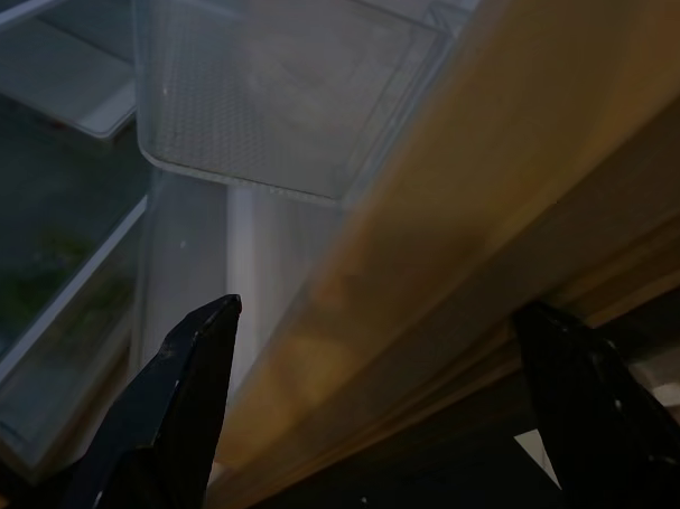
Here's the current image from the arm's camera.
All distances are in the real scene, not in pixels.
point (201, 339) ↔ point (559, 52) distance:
7.5 centimeters
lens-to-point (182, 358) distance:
7.8 centimeters
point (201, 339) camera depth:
8.3 centimeters
